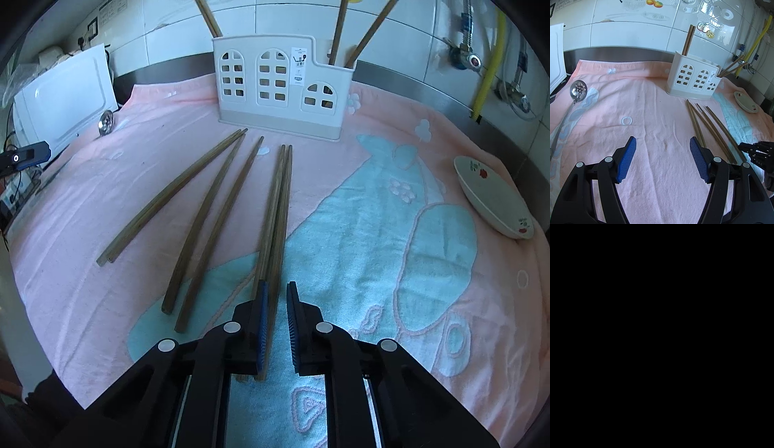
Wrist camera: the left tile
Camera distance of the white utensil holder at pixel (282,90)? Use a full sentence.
Relative to the camera, the white utensil holder at pixel (282,90) sits at a depth of 8.8 inches.
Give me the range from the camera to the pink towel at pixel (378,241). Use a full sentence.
The pink towel at pixel (378,241) lies at roughly 6.3 inches from the camera.
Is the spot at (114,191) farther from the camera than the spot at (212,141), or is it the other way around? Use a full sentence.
Of the two, the spot at (114,191) and the spot at (212,141), the farther is the spot at (212,141).
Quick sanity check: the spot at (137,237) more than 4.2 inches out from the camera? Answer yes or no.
yes
